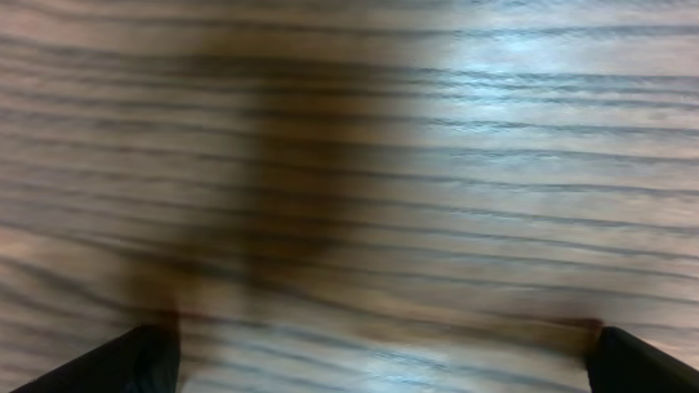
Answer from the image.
Looking at this photo, what's the depth of the point at (679,14)? Reply in plain English.
In camera coordinates, the point at (679,14) has a depth of 8.0 cm.
What's the camera depth reading for the point at (252,124)? Reply in plain English.
The point at (252,124) appears at a camera distance of 8.8 cm.
From this vantage point, how far off is the point at (531,166)? Reply in plain English.
The camera depth at the point at (531,166) is 8.7 cm.
distance camera the point at (261,196)
Reply in plain English.
From the lens, the point at (261,196) is about 9.1 cm away.
i need the depth for the point at (493,97)
Reply in plain English.
The point at (493,97) sits 8.5 cm from the camera.
Estimate the camera's range to the point at (471,99). Reply in plain English.
Along the camera's viewing axis, the point at (471,99) is 8.5 cm out.
